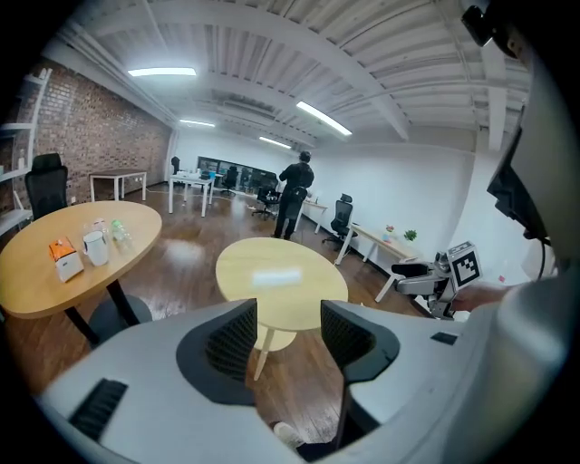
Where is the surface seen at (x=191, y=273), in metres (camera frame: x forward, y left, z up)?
(1.207, 1.016, -0.444)

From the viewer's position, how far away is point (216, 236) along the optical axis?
2.042 meters

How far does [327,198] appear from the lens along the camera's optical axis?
4049 millimetres

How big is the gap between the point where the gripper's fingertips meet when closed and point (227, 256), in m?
0.525

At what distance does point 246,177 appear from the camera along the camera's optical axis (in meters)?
5.431

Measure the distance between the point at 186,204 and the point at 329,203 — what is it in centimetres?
393.4

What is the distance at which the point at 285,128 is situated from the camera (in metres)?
3.991

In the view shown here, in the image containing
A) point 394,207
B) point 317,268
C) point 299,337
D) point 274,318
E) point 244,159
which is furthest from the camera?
point 244,159

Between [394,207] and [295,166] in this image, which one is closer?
[295,166]

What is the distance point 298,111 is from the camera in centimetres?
263.6

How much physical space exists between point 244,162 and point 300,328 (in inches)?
236.26

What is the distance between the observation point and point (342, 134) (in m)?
3.137

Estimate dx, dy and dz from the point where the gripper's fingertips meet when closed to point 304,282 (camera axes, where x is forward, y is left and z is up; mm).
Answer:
(435, -55, -162)

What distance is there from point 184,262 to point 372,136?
4.295m

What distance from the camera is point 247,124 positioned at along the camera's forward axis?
4.358 m

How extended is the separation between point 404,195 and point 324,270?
258.5 centimetres

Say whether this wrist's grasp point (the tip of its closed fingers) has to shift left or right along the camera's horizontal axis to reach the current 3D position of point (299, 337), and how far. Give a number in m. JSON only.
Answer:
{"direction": "right", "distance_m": 0.071}

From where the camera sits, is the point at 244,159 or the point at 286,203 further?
the point at 244,159

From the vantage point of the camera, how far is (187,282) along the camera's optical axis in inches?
42.77

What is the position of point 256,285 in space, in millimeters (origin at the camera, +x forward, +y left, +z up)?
(456, 116, -193)

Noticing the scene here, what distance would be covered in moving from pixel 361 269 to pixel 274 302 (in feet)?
8.011

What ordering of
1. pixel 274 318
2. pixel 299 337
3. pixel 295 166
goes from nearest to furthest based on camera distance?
pixel 274 318
pixel 299 337
pixel 295 166

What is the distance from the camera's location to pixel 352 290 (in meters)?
1.705

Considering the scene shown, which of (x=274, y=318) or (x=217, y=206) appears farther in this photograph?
(x=217, y=206)

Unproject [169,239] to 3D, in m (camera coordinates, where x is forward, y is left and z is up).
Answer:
(1.537, 1.679, -0.128)

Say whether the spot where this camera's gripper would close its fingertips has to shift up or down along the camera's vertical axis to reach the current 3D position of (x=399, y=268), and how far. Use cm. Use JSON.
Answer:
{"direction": "down", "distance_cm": 4.8}

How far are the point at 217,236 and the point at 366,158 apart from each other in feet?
11.809
